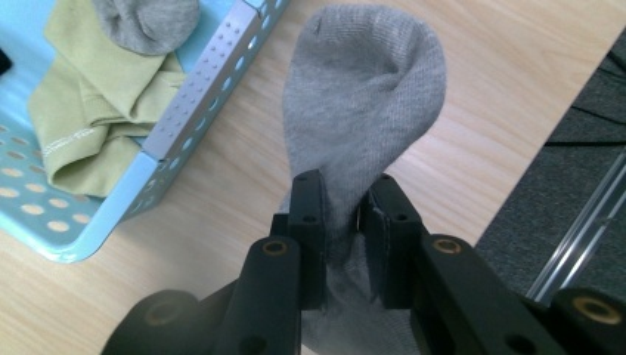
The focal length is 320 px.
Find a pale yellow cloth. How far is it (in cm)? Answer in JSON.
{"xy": [107, 89], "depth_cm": 20.2}
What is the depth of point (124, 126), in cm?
21.0
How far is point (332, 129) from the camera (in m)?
0.12
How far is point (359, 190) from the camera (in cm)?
9.3
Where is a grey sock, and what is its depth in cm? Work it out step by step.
Pixel: (148, 25)
Edge pixels: (102, 27), (194, 27)
Size in the image = 194 − 102 = 92 px
Actual size ≈ 5.9 cm
Depth = focal length × actual size / size in the image = 320 × 5.9 / 92 = 20.5 cm
